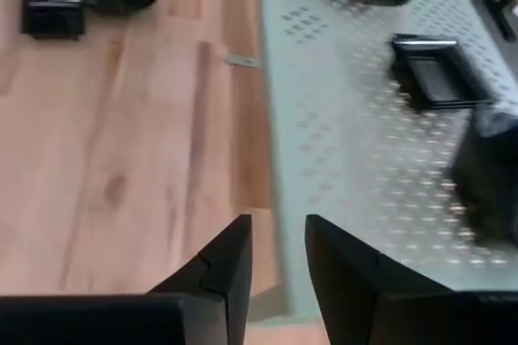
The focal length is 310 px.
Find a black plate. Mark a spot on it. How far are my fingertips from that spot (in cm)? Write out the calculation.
Where the fingertips would meet: at (283, 225), depth ≈ 10.9 cm
Black plate: at (435, 75), depth ≈ 21.6 cm
Ahead = object depth − fingertip depth = 21.6 − 10.9 = 10.7 cm
Right of the fingertips ≈ 11.8 cm
Down from the fingertips ≈ -8.7 cm
Straight-line distance = √(ahead² + right² + down²) = √(10.7² + 11.8² + (-8.7)²) = 18.1 cm
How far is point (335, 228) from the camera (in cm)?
9.1
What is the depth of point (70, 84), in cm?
32.9
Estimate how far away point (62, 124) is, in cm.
30.7
